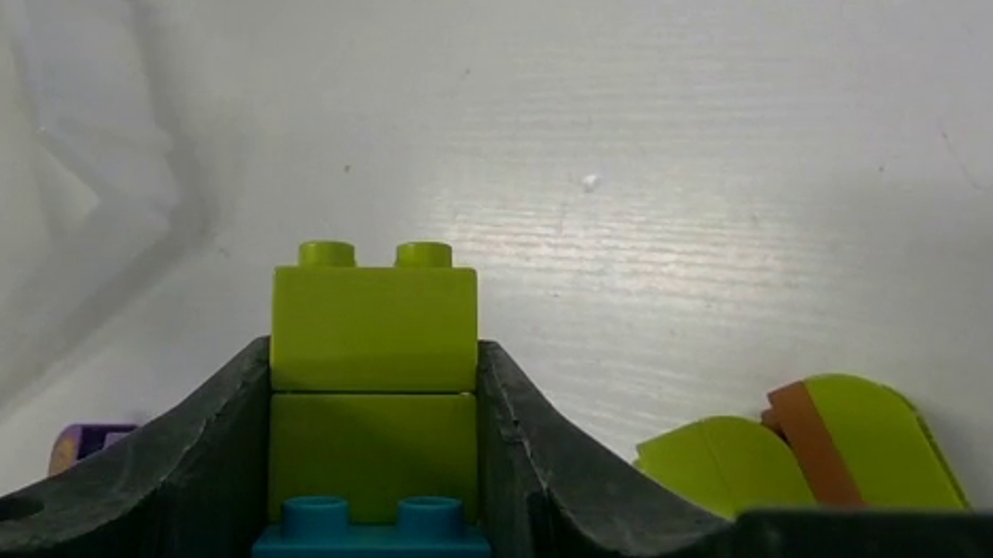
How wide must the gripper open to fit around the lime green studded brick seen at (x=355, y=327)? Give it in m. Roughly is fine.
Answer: 0.02 metres wide.
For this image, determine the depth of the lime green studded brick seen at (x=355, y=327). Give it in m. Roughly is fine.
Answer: Approximately 0.13 metres.
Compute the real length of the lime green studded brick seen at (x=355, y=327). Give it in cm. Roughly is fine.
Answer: I make the lime green studded brick seen at (x=355, y=327) about 3 centimetres.
